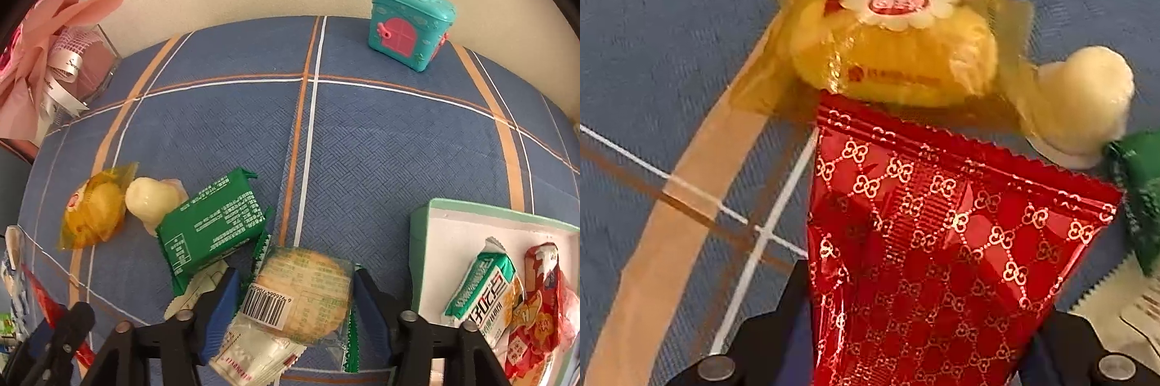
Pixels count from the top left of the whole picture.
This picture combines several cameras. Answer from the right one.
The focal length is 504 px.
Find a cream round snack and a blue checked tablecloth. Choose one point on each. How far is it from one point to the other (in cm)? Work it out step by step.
Cream round snack: at (1085, 100), depth ≈ 17.0 cm
Blue checked tablecloth: at (585, 42), depth ≈ 19.9 cm
Gap across the image ≈ 21.8 cm
Depth gap = 19.9 − 17.0 = 2.9 cm
Distance = √(gap across the image² + depth gap²) = √(21.8² + 2.9²) = 22.0 cm
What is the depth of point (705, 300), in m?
0.163
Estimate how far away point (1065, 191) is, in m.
0.091
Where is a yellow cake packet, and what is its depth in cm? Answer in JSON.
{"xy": [905, 42], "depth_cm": 16.2}
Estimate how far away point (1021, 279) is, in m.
0.094
